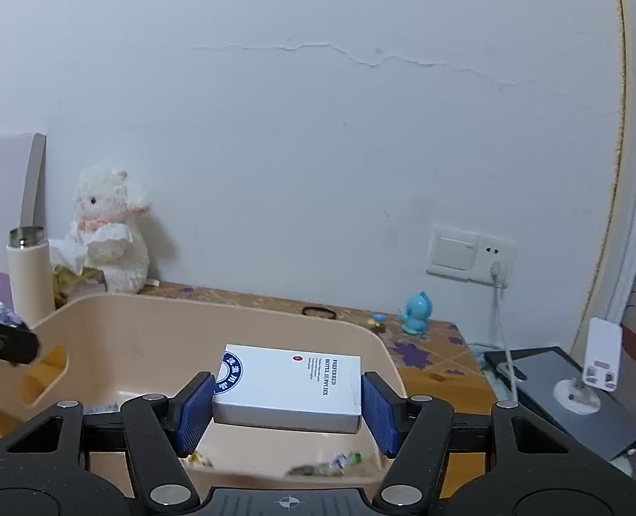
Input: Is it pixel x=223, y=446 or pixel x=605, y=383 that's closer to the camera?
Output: pixel x=223, y=446
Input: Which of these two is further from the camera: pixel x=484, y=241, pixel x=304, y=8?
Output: pixel x=484, y=241
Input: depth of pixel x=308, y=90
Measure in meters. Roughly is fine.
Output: 0.61 meters
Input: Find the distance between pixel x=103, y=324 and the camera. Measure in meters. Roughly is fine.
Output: 0.35 meters
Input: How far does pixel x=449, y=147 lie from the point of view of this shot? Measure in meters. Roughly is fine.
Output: 0.63 meters
